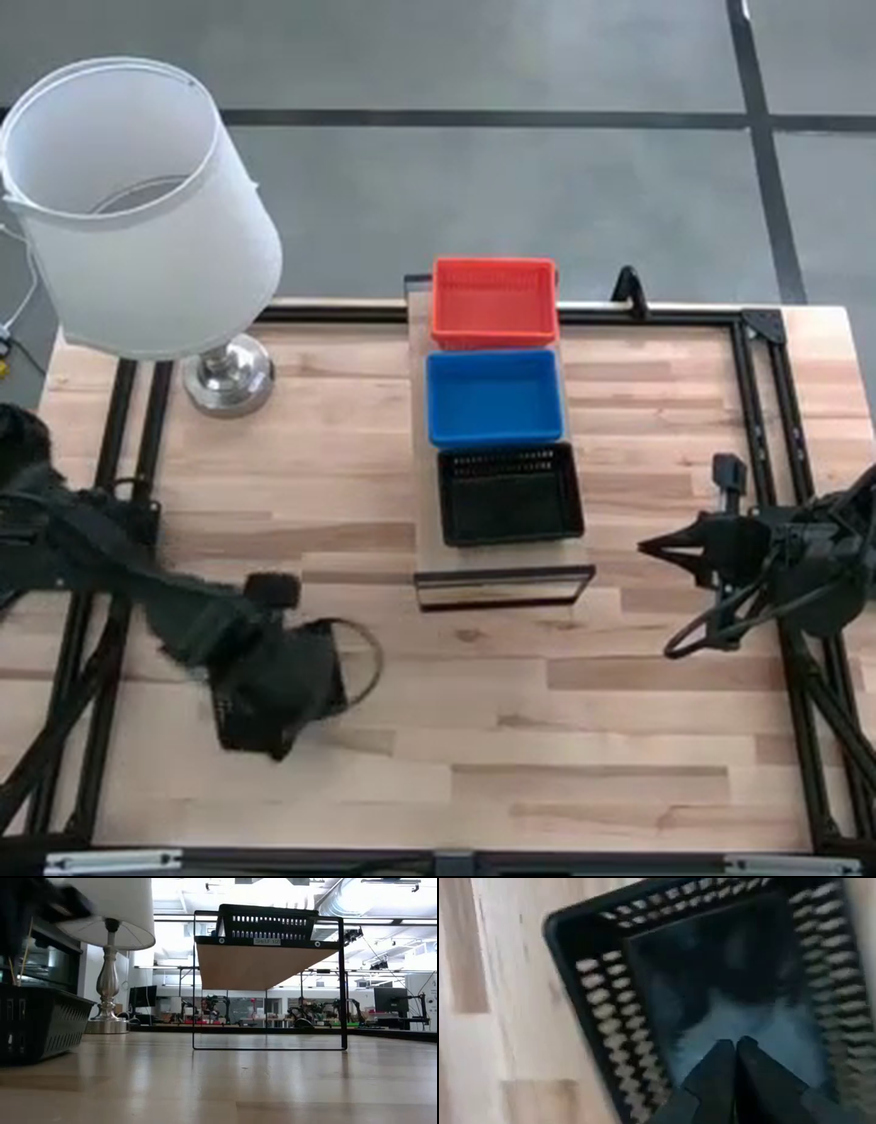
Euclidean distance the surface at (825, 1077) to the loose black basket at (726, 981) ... 7.6cm
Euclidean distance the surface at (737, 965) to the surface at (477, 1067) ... 15.4cm
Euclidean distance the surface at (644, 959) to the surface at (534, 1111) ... 11.0cm
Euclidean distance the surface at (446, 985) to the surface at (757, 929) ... 16.6cm
